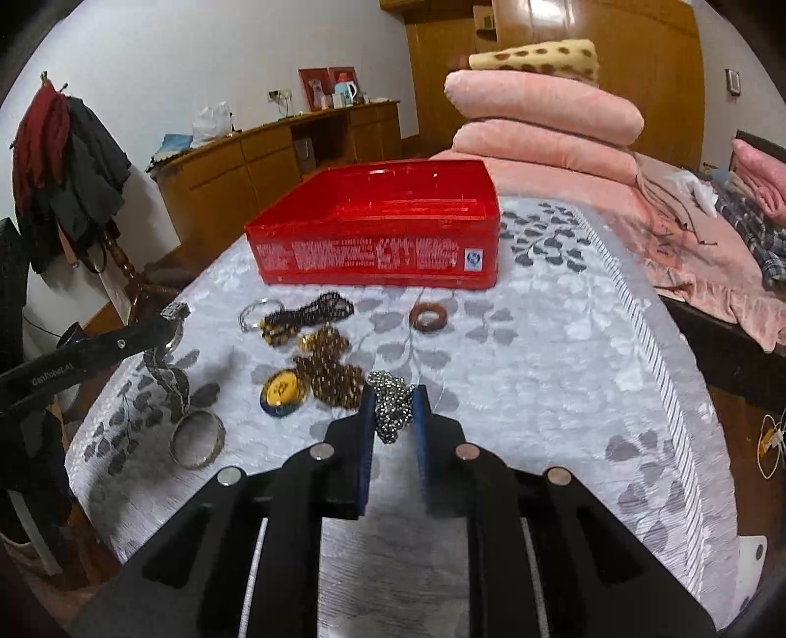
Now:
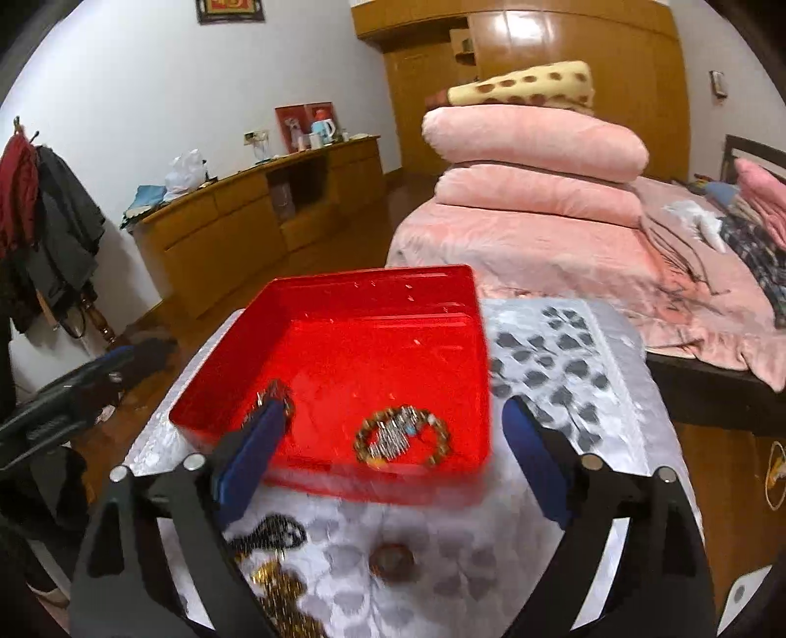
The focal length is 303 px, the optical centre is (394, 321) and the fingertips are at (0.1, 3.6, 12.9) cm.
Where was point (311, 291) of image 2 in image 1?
[355, 177]
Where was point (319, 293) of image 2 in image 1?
[362, 178]
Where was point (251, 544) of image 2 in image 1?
[301, 322]
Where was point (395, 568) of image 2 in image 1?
[431, 324]
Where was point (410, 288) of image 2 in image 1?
[436, 177]
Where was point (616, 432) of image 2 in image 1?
[597, 265]
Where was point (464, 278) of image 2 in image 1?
[481, 170]
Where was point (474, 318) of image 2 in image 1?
[486, 195]
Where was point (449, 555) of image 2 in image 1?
[475, 315]
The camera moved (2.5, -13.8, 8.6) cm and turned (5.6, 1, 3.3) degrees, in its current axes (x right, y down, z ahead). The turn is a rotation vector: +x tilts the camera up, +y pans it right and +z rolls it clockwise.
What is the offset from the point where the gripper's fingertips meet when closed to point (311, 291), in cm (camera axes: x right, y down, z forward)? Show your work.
Same point in image 1: (355, 177)
Lens distortion: too large to triangulate
Estimated depth ≈ 36.3 cm
Right of the camera ≈ -10.3 cm
Down from the camera ≈ -3.7 cm
From the fingertips = (right, down, depth) − fingertips = (-10.3, -3.7, 36.3) − (0.1, 3.6, 12.9) = (-10.4, -7.3, 23.4) cm
Would closing now pinch that exact spot? no
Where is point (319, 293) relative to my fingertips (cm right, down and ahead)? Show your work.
Same point in image 1: (362, 178)
Lens distortion: too large to triangulate
Estimated depth ≈ 36.3 cm
Right of the camera ≈ -9.2 cm
Down from the camera ≈ -3.5 cm
From the fingertips = (right, down, depth) − fingertips = (-9.2, -3.5, 36.3) − (0.1, 3.6, 12.9) = (-9.3, -7.1, 23.4) cm
Would closing now pinch that exact spot? no
